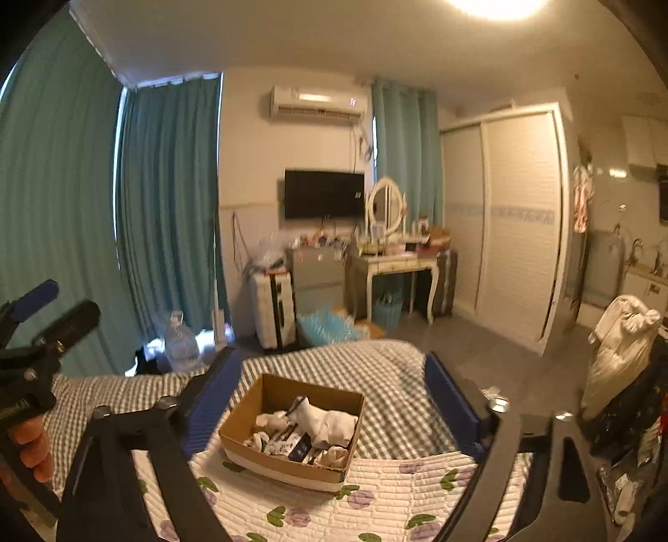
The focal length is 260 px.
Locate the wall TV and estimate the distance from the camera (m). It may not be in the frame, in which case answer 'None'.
<323, 193>, 2.11 metres
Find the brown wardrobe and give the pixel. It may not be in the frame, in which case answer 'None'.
None
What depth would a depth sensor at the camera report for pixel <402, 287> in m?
I'd estimate 2.57 metres.
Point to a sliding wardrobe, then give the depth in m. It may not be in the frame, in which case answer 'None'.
<505, 224>, 1.85 metres
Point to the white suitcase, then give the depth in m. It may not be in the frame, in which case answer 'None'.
<271, 308>, 1.83 metres
